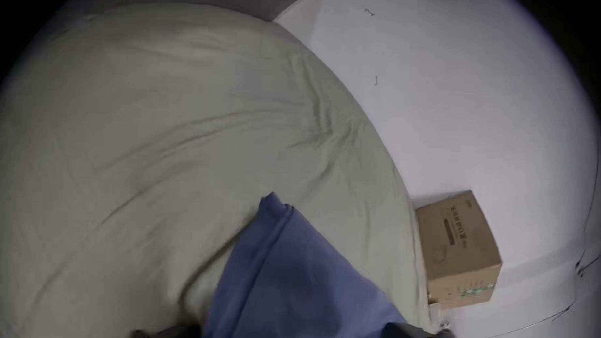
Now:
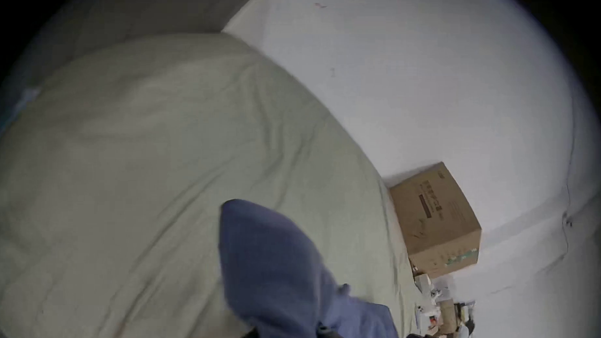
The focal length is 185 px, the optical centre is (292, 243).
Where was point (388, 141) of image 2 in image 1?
[422, 160]
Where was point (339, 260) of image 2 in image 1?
[376, 258]
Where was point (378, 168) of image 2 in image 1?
[408, 187]
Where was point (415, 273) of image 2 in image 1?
[429, 300]
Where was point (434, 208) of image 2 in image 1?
[458, 235]
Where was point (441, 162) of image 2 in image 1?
[470, 191]
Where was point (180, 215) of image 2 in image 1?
[212, 132]
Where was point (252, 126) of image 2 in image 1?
[304, 96]
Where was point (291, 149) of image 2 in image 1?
[338, 131]
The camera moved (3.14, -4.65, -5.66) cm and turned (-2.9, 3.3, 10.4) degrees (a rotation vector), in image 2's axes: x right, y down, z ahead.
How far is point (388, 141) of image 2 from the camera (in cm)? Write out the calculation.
In image 1: (422, 160)
Lens distortion: too large to triangulate
Estimated depth ≈ 94.3 cm
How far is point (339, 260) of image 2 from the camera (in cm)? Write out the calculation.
In image 1: (376, 258)
Lens distortion: too large to triangulate
Estimated depth ≈ 34.5 cm
